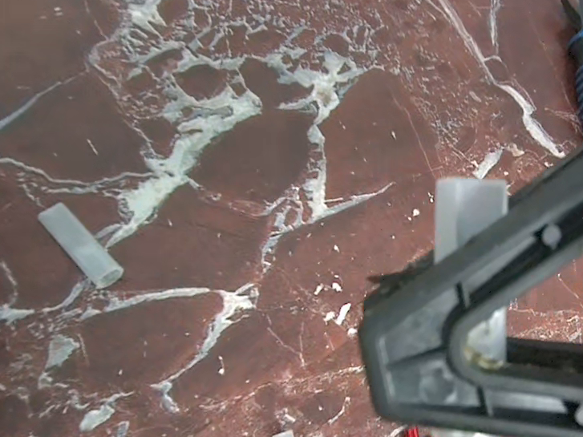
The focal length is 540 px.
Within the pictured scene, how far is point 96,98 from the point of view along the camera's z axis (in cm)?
32.1

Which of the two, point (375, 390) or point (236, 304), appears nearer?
point (375, 390)

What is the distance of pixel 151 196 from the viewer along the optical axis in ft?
1.007

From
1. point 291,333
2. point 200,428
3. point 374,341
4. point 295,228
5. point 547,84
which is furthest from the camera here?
point 547,84

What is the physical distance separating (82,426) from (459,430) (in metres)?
0.225

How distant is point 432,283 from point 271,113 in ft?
0.894

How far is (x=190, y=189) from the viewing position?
0.311 m

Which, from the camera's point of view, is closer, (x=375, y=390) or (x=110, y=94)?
(x=375, y=390)

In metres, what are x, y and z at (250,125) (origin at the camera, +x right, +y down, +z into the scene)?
(-0.018, -0.048, 0.332)

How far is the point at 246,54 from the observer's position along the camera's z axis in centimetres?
34.9

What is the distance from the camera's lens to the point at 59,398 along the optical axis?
0.267 metres

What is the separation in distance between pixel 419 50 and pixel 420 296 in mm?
335

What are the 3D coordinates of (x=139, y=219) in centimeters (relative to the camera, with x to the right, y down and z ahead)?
(-6.8, 0.2, 30.1)

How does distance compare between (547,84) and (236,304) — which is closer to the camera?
(236,304)

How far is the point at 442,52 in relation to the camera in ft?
1.253

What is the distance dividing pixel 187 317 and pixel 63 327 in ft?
0.160

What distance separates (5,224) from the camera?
0.291 meters

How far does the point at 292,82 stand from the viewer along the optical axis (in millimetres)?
348

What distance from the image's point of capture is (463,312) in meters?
0.073

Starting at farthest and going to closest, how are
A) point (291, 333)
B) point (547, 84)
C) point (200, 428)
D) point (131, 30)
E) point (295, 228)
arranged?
point (547, 84) > point (131, 30) > point (295, 228) > point (291, 333) > point (200, 428)

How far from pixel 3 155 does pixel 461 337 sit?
0.904ft

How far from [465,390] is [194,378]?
0.218 m

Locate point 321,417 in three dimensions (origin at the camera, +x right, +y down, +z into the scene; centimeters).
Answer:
(1.6, 9.6, 27.8)
